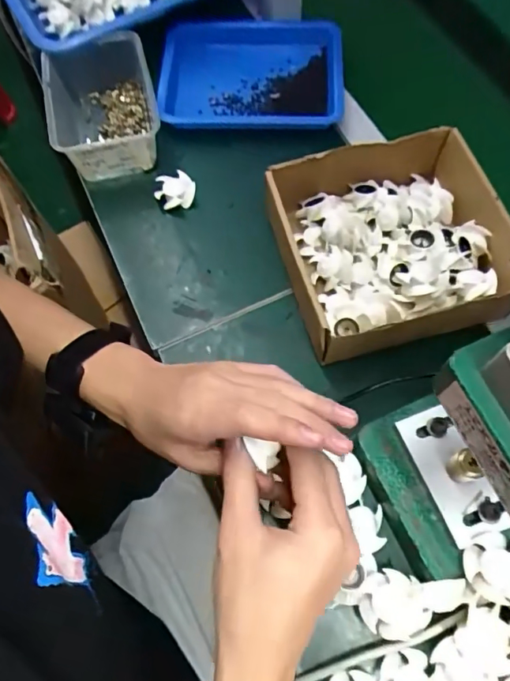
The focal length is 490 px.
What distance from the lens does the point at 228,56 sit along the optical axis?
0.61 meters

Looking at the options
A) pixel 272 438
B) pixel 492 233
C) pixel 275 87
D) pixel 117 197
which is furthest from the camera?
pixel 275 87

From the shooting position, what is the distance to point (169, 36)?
594 mm

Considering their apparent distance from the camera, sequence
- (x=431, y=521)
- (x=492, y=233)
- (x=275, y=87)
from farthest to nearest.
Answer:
(x=275, y=87)
(x=492, y=233)
(x=431, y=521)

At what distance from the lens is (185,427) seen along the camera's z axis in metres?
0.31

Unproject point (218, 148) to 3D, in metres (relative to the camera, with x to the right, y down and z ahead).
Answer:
(-0.043, -0.223, 0.570)

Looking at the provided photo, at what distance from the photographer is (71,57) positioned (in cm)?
58.7

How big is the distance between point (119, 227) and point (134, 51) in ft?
0.69

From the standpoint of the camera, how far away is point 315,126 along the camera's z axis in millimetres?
558

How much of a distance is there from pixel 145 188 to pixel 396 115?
29.37 inches

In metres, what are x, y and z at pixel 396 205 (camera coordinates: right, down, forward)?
(0.142, -0.135, 0.491)

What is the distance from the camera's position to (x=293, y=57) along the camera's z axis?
0.63 meters

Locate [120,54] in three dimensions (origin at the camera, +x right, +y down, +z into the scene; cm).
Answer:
(-15.7, -33.5, 57.3)

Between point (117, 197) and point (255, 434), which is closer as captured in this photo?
point (255, 434)

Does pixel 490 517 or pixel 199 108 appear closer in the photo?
pixel 490 517

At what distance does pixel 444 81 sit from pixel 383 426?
2.455ft

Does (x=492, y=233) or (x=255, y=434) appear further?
(x=492, y=233)

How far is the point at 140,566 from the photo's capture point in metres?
0.57

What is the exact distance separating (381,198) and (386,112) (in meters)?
0.68

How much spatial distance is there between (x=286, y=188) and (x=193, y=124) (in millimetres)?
164

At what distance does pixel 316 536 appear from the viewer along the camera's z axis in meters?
0.27

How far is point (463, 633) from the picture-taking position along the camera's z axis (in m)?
0.35

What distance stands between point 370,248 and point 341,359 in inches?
4.84
